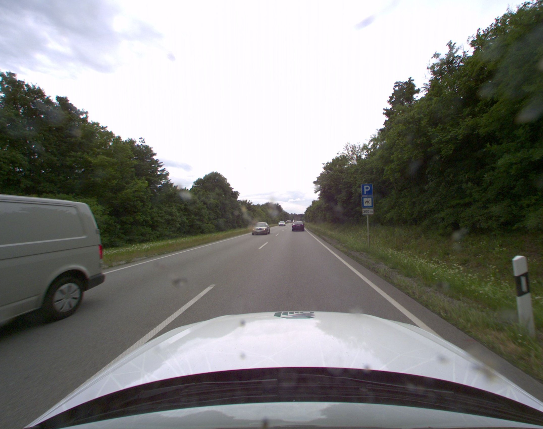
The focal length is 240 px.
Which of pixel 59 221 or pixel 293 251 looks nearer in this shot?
pixel 59 221

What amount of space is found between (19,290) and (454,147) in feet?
42.0

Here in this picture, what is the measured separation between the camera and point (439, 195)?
11.9 metres

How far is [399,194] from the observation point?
17.2m

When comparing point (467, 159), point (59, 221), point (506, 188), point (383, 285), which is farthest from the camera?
point (467, 159)

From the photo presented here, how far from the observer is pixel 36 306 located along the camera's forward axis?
3.77 m

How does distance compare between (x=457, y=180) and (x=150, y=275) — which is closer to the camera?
(x=150, y=275)

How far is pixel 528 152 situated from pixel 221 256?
11134 millimetres

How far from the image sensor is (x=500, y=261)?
6.65 m

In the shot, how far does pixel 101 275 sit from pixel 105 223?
1.02m

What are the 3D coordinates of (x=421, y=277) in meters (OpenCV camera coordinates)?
(3.96, 1.64, 6.08)

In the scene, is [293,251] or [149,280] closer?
[149,280]

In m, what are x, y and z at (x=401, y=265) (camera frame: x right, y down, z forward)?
(4.38, 1.69, 7.81)

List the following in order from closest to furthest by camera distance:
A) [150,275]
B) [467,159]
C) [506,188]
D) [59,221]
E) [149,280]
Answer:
[59,221]
[149,280]
[150,275]
[506,188]
[467,159]

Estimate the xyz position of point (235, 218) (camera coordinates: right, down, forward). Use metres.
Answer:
(-9.03, 1.08, 63.46)

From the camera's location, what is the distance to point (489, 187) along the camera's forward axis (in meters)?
8.12

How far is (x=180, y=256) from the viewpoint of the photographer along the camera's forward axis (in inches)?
455

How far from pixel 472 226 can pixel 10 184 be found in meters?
31.6

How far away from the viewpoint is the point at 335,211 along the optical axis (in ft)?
124

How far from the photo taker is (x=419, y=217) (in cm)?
1398

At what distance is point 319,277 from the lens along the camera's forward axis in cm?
633

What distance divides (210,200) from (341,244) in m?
37.6

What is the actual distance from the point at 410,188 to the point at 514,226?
27.2 ft
